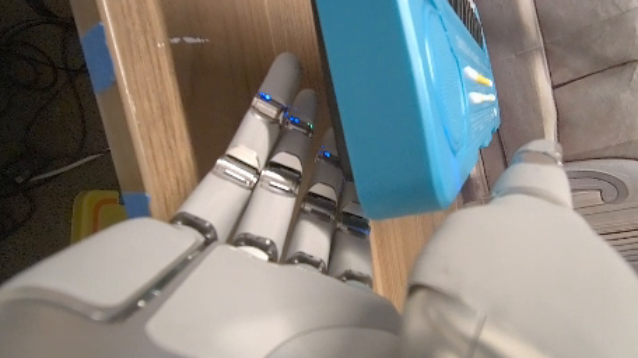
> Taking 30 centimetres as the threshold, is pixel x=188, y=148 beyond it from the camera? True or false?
False
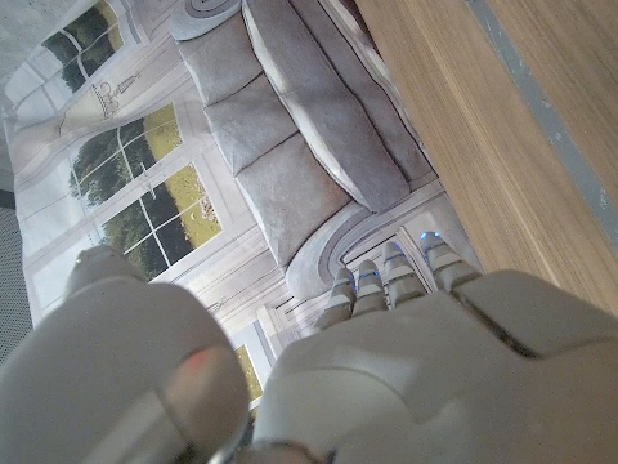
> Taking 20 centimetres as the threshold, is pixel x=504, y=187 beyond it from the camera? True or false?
True
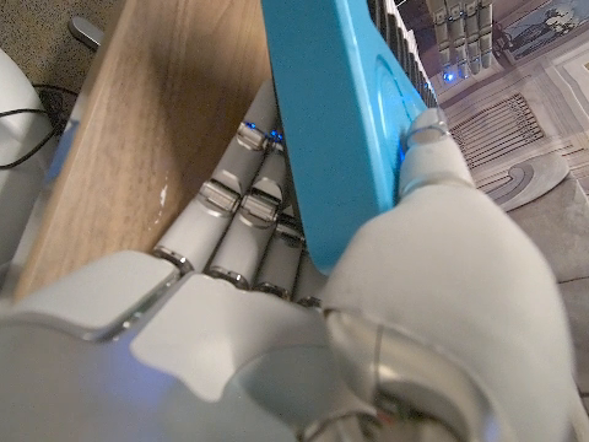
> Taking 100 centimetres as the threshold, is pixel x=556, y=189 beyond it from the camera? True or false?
False
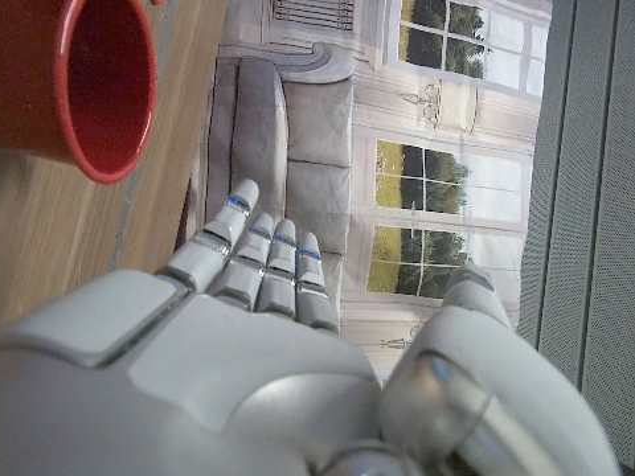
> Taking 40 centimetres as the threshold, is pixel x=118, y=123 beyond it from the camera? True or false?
False
